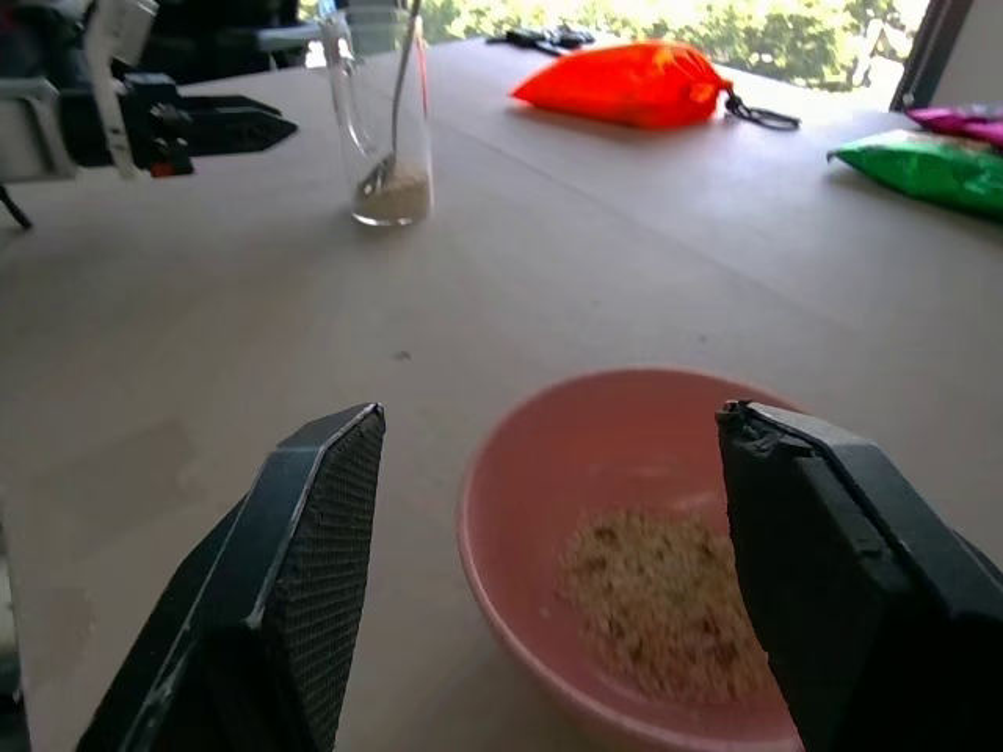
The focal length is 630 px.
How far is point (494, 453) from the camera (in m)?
0.199
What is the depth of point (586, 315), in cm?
33.7
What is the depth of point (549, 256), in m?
0.390
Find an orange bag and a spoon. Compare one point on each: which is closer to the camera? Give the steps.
Orange bag: pixel (646, 85), depth ≈ 55.5 cm
Spoon: pixel (381, 173), depth ≈ 41.0 cm
Comparison: 41.0 < 55.5
Closer to the camera: spoon
